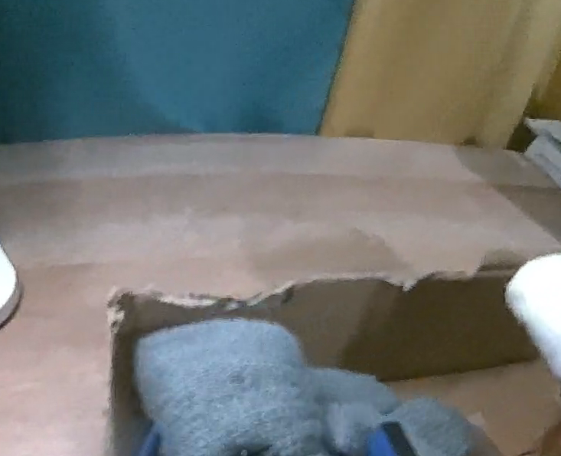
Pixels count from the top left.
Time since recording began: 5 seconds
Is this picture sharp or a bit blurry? It is a bit blurry and grainy, with little fine detail.
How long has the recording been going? The recording has been going for 5 seconds.
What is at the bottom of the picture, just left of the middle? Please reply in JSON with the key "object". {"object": "bundled grey fabric"}
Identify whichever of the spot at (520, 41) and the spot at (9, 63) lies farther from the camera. the spot at (520, 41)
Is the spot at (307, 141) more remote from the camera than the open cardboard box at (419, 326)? yes
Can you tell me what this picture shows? A torn-edged cardboard box holding grey fabric sits on a light brown surface, with teal and yellow areas behind it.
